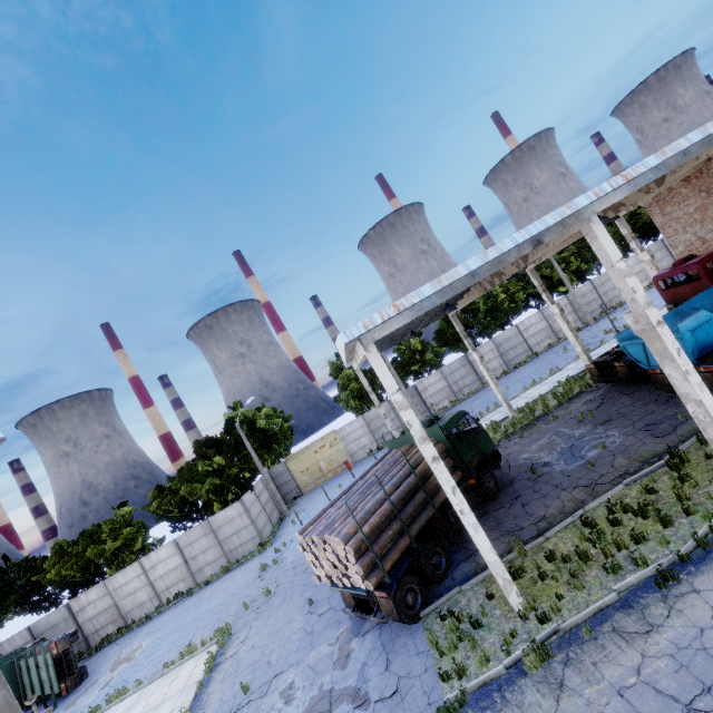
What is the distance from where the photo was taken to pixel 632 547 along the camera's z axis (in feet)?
26.9

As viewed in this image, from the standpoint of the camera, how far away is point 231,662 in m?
14.0

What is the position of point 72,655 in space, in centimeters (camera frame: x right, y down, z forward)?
(-1601, 1689, 2012)

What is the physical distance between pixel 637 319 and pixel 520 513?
24.5ft

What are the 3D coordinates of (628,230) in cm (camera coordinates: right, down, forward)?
(1788, -830, 2341)

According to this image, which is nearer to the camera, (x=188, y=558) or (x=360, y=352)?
(x=360, y=352)

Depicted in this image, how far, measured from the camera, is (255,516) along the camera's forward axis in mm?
26906

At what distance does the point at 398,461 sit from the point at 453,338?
89.9ft

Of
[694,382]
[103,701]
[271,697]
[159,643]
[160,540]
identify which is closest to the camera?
[694,382]

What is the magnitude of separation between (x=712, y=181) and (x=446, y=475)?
73.2 ft

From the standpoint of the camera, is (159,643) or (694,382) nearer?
(694,382)

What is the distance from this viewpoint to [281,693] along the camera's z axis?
35.7 ft

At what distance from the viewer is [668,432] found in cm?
1234

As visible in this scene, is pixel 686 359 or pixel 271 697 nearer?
pixel 686 359

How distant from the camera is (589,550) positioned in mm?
9172

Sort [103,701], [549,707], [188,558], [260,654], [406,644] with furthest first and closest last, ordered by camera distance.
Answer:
[188,558]
[103,701]
[260,654]
[406,644]
[549,707]

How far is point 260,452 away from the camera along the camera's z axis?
32.8 metres

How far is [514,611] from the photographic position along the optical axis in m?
9.10

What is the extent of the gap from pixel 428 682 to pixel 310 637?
19.0ft

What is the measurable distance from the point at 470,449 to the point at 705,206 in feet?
63.0

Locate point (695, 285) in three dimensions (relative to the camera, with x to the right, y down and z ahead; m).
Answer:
(17.17, -3.58, 18.05)

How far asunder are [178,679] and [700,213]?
34472mm

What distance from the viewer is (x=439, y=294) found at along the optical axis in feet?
30.1
